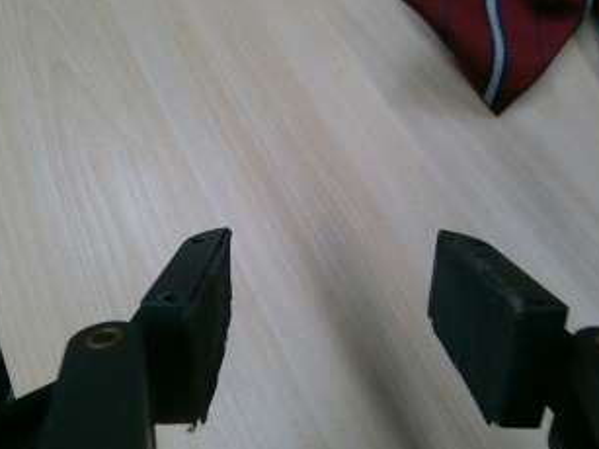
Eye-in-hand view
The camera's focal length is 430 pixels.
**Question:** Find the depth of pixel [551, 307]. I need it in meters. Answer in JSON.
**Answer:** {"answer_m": 0.068}

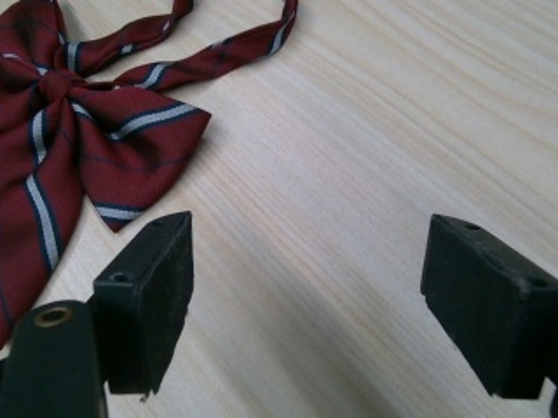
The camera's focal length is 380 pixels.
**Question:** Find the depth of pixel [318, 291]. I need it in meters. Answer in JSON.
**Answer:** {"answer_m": 0.132}

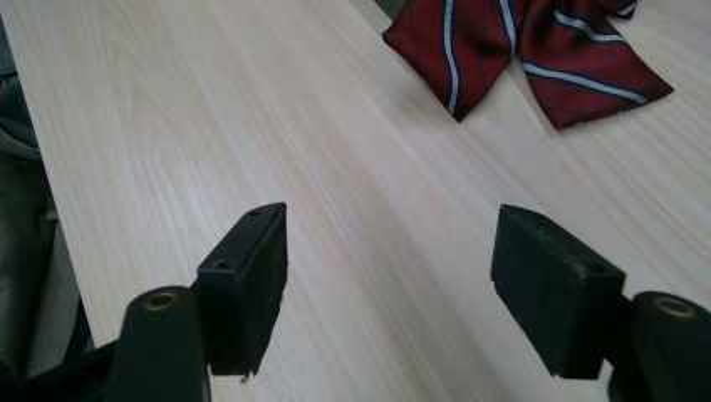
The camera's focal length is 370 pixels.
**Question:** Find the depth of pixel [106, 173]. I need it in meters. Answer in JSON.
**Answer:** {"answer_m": 0.214}

